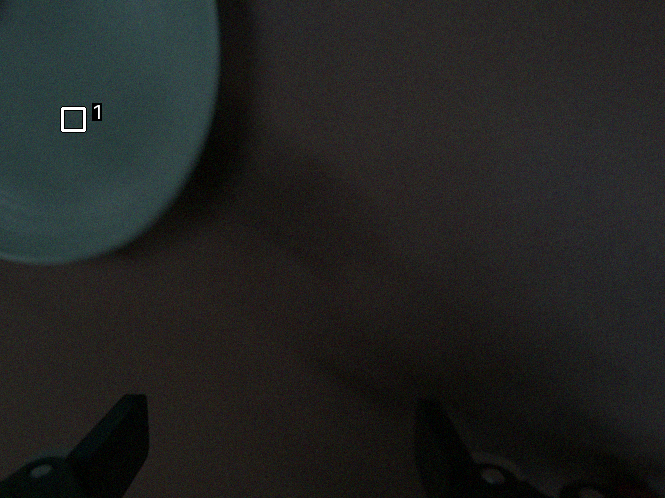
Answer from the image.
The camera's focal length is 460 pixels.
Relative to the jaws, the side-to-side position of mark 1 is 10.2 cm left.
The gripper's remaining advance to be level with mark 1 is 5.9 cm.
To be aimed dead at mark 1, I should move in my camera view up.
